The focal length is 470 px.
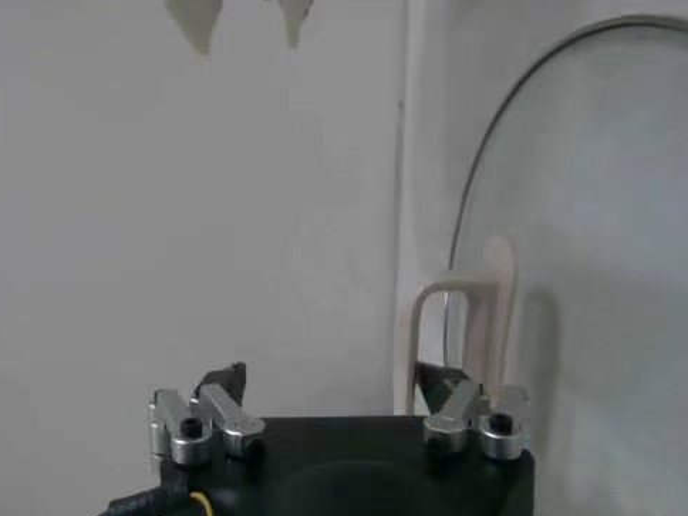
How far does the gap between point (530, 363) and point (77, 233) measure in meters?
0.546

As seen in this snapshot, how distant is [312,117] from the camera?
0.589 meters

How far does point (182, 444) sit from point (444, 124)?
0.355 m

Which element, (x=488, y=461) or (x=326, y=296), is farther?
(x=326, y=296)

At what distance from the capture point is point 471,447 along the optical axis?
0.159 metres

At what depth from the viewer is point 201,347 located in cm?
60.8

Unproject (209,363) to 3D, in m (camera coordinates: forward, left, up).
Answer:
(0.611, 0.180, -0.140)

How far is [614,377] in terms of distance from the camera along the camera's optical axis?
19.0 centimetres

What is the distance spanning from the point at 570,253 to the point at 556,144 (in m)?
0.054

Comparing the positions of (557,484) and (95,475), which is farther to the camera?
(95,475)

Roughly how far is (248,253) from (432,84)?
29.9 cm

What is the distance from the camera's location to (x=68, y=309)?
0.581m

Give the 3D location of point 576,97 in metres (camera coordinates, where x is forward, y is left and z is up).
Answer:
(0.219, -0.103, 0.072)

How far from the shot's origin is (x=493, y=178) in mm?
305

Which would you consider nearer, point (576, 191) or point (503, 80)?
point (576, 191)

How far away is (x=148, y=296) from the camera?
59.2 cm

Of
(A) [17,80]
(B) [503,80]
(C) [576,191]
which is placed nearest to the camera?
(C) [576,191]

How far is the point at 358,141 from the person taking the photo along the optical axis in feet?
1.964

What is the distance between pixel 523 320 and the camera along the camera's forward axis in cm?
26.9

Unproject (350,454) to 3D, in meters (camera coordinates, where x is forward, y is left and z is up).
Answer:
(0.150, -0.002, -0.063)

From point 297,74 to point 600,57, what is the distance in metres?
0.436

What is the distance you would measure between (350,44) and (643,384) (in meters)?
0.521

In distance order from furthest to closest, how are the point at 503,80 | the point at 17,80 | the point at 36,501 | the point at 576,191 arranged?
the point at 36,501, the point at 17,80, the point at 503,80, the point at 576,191
